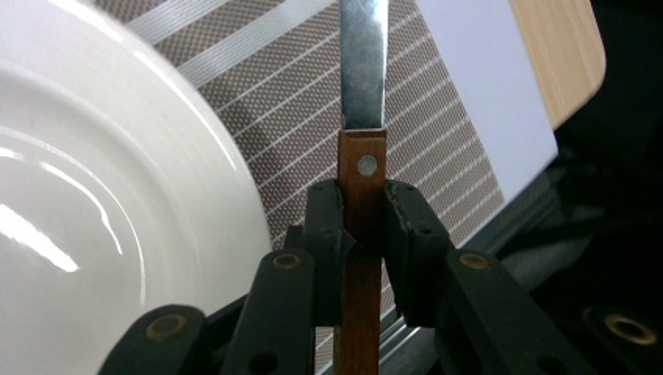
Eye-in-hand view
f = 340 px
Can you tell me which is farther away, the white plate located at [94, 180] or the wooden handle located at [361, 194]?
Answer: The white plate lies farther out.
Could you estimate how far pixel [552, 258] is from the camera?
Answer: It's 108.5 centimetres away.
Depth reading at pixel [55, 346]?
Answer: 13.1 centimetres.
